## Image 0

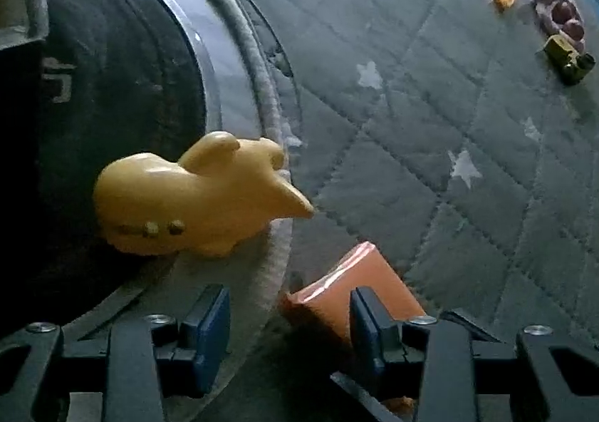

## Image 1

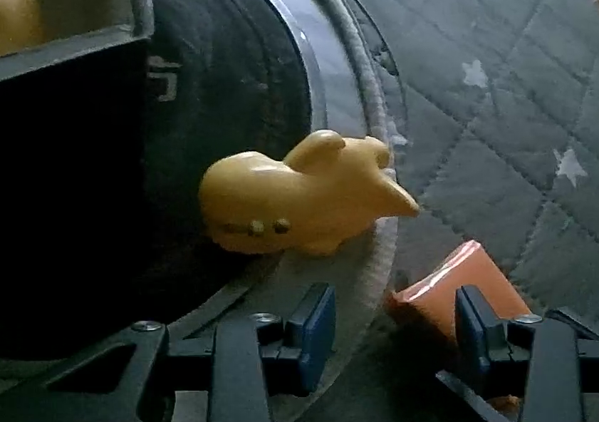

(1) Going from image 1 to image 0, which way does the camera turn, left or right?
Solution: right
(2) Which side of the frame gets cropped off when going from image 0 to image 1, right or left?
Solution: right
